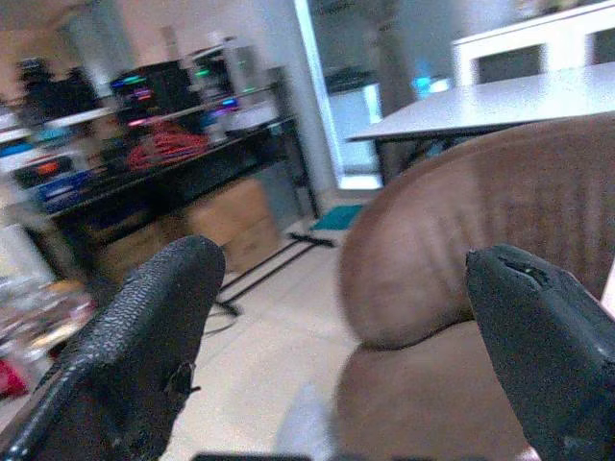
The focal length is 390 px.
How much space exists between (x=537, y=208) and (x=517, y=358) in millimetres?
733

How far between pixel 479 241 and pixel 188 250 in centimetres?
75.6

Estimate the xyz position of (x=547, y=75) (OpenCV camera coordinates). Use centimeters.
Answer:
(74.9, -49.3, 123.5)

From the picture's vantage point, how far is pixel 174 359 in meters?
0.073

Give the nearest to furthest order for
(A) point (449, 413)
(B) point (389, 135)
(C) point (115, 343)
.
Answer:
(C) point (115, 343)
(A) point (449, 413)
(B) point (389, 135)

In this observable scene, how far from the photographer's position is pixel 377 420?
2.081ft

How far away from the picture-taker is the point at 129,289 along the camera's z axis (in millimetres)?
71

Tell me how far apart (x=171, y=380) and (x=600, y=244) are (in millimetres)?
776

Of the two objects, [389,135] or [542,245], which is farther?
[389,135]

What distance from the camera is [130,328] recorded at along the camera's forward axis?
64mm

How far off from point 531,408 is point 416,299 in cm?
70.0

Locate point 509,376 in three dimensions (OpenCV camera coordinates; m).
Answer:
(0.043, 0.032, 0.084)

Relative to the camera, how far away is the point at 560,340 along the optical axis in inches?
2.67

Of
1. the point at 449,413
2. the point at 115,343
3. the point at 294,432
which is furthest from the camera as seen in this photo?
the point at 294,432

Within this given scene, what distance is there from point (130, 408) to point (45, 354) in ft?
5.760

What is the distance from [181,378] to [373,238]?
0.696 m

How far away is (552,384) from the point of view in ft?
0.229

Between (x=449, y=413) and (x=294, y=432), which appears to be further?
(x=294, y=432)

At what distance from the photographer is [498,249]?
0.308 ft

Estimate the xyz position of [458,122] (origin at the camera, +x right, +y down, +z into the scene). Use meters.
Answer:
(0.364, -0.268, 0.966)

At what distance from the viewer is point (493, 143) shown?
78.1 centimetres

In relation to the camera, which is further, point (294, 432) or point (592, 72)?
point (592, 72)

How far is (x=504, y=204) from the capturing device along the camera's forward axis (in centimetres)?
73.8
